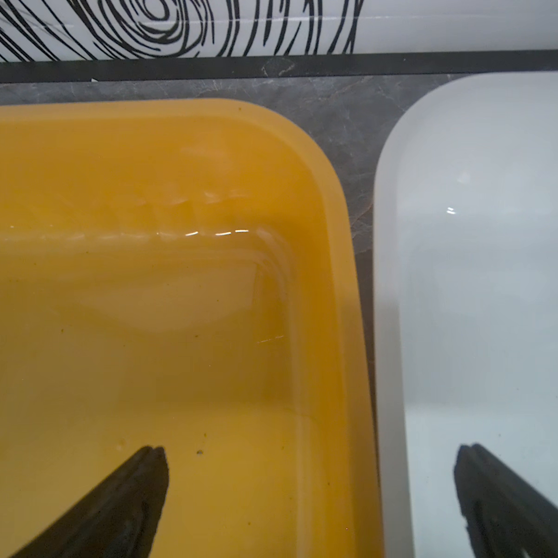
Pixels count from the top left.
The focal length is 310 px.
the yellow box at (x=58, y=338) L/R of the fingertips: left
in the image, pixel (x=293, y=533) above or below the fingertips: below
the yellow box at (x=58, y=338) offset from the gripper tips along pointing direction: 7.3 cm
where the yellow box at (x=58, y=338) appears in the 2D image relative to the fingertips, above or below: above
